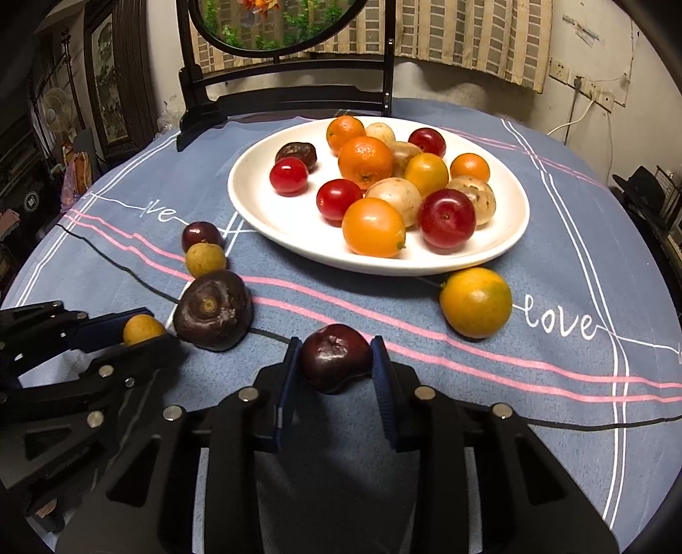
Q: Turn this picture upside down. Is the dark purple fruit at pixel 335,354 then on the left or right of the larger dark red fruit at pixel 446,218?
A. left
B. right
A: B
Q: Were the wrist camera rolled upside down about its lens axis, would the larger dark red fruit at pixel 446,218 show up to the left or right of the dark purple fruit at pixel 335,354?
A. left
B. right
A: A
Q: When the dark brown fruit at pixel 214,314 is pulled away from the yellow fruit at pixel 474,298, which side of the dark brown fruit at pixel 214,314 goes last, right or left?
A. right
B. left
A: A
Q: If a robot that mixes up left and right were told to grab the one on the right in this view, which of the yellow fruit at pixel 474,298 or the dark brown fruit at pixel 214,314 would it grab?
A. the yellow fruit
B. the dark brown fruit
A: B
